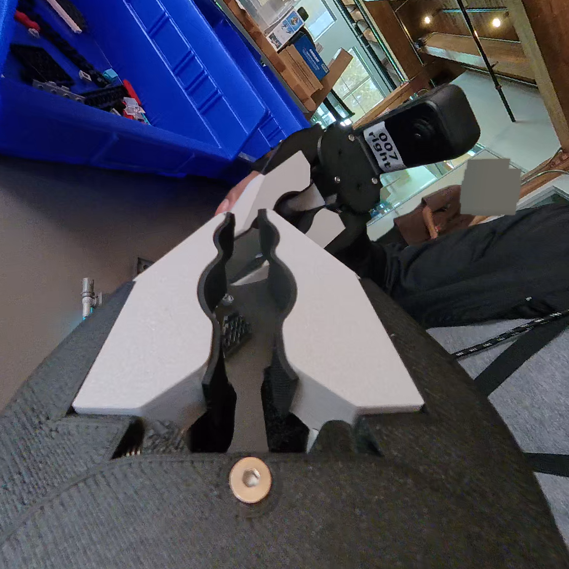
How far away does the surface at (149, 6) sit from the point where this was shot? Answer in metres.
0.283 metres, roughly.
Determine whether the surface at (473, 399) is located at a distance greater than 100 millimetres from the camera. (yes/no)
No
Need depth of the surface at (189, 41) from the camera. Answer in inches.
Maybe 11.1 inches.
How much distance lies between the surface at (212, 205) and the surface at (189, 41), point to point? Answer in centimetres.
15.3 centimetres or so.
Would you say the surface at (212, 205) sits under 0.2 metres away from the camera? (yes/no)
No
